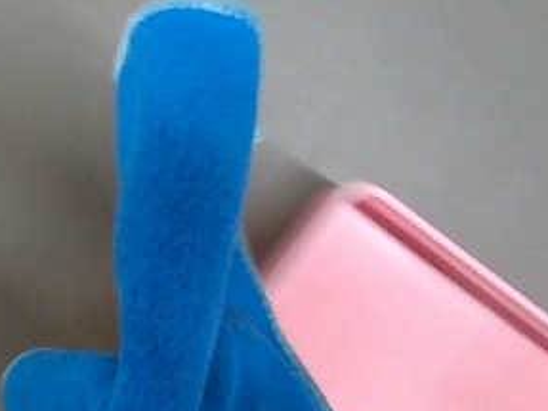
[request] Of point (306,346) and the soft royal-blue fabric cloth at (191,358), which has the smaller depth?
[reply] soft royal-blue fabric cloth at (191,358)
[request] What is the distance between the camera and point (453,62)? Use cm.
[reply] 44.1
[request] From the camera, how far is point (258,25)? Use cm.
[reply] 43.0
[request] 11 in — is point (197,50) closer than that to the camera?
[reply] Yes.
